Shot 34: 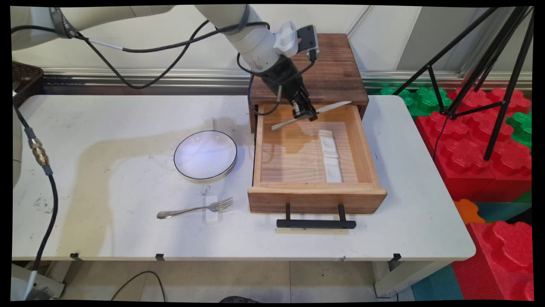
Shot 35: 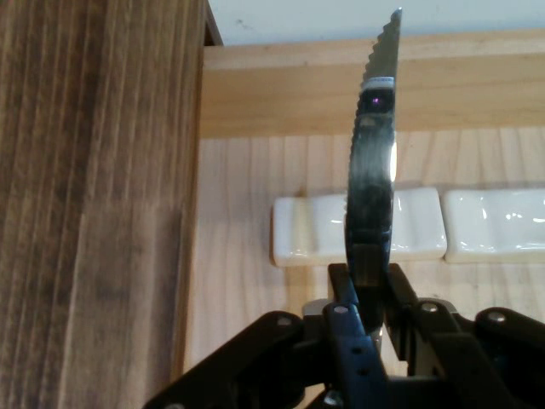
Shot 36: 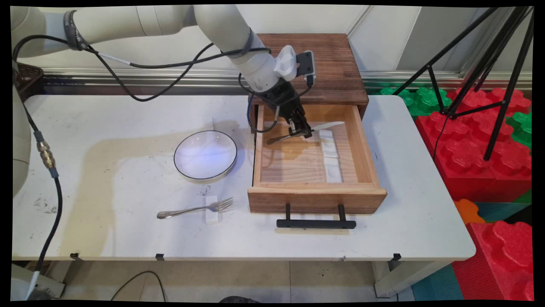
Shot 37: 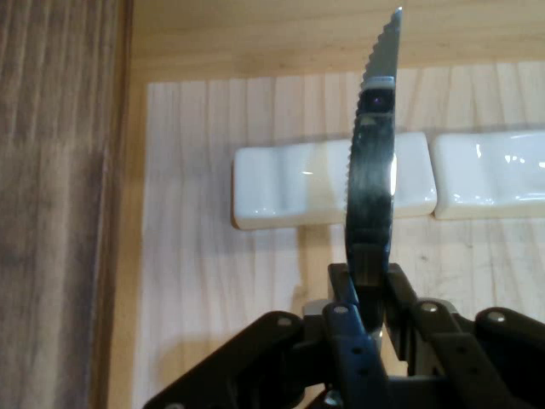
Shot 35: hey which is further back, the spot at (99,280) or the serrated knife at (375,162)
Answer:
the spot at (99,280)
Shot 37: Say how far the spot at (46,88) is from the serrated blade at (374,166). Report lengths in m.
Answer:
roughly 0.126 m
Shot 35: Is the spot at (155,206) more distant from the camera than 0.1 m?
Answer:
yes
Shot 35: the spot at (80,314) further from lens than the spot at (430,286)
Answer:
no
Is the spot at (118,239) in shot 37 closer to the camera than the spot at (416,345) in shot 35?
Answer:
no
